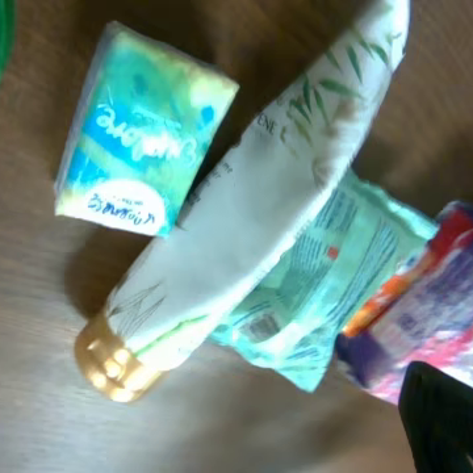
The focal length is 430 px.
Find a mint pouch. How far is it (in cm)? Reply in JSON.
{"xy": [157, 97], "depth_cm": 15.4}
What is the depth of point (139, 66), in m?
0.148
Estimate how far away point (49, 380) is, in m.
0.249
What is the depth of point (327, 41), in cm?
19.6
